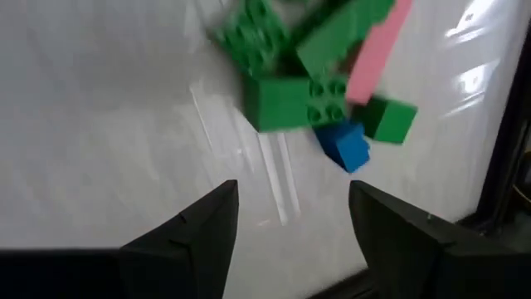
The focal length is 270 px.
So, the pink block at pixel (366, 74) or the small blue block at pixel (340, 136), which would you say is closer to the gripper's fingertips?
a: the pink block
b: the small blue block
b: the small blue block

What sideways direction in this view does the plain-faced green block at pixel (386, 116) need to be moved for it to be in line with the gripper?
a: right
b: left
b: left

Is 5 centimetres forward too short, in the sense that the gripper's fingertips would stop short of the plain-faced green block at pixel (386, 116)?
a: Yes
b: No
a: Yes

